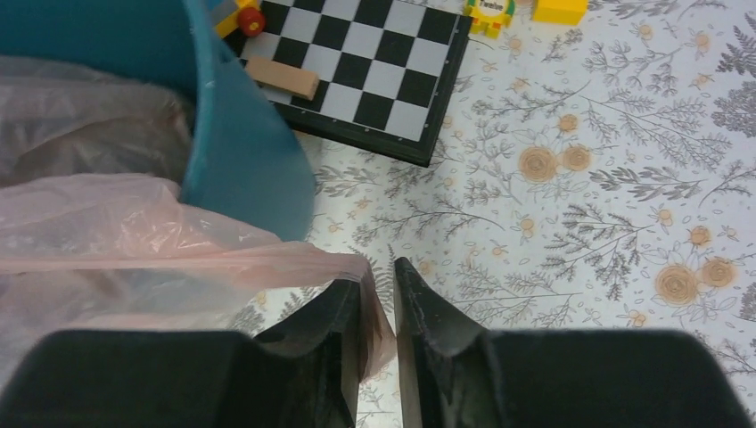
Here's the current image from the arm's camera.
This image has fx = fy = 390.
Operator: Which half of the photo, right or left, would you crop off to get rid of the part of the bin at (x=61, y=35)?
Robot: left
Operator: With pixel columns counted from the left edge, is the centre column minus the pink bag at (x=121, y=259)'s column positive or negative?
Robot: positive
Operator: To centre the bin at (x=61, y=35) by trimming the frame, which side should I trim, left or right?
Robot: right
